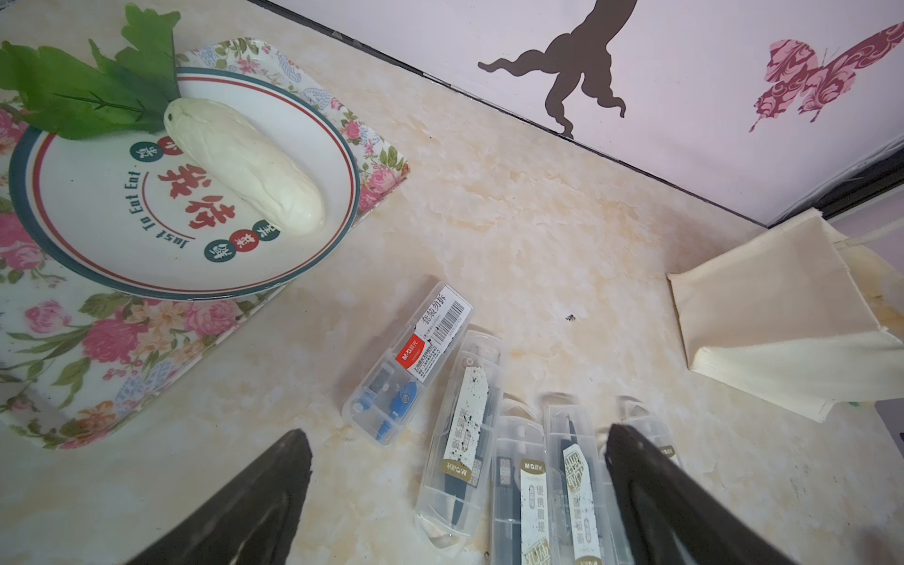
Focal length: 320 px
Which half of the photo, right or left, would you crop off to keep the part of the floral tray near column 95, row 348?
a) right b) left
a) right
To centre the canvas bag near column 783, row 332, which direction would be counterproductive to pan, left or right?
a) left b) right
a) left
Does the canvas bag near column 783, row 332 lie within pixel columns 0 to width / 2?
a) yes b) no
b) no
